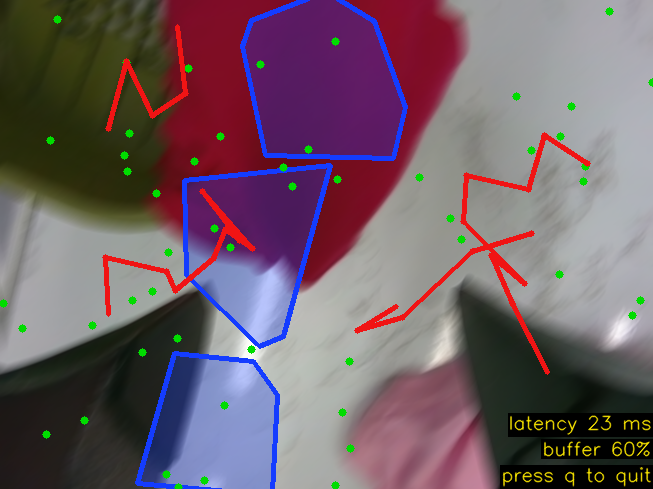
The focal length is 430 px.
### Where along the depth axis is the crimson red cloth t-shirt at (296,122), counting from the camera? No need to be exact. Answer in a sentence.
From where the picture was taken, the crimson red cloth t-shirt at (296,122) is about 0.16 m away.

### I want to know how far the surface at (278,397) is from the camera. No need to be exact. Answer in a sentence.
The camera's distance to the surface at (278,397) comes out to 0.37 m.

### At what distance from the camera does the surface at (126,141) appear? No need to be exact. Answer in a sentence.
As far as I can tell, the surface at (126,141) is 0.33 m from the camera.

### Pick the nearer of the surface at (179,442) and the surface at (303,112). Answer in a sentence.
In the depth comparison of the surface at (179,442) and the surface at (303,112), the closer one is the surface at (179,442).

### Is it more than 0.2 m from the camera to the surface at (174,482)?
yes

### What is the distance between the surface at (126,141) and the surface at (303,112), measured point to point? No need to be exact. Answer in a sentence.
The segment joining the surface at (126,141) and the surface at (303,112) has a length of 0.23 m.

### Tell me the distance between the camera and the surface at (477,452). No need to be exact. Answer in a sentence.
The surface at (477,452) has a depth from the camera of 0.34 m.

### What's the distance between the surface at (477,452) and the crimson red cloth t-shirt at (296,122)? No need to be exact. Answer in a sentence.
The segment joining the surface at (477,452) and the crimson red cloth t-shirt at (296,122) has a length of 0.31 m.

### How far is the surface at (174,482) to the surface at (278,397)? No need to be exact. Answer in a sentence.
Taking depth into account, the surface at (174,482) and the surface at (278,397) are 0.13 m apart.

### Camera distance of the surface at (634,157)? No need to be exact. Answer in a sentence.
From where the picture was taken, the surface at (634,157) is about 0.34 m away.

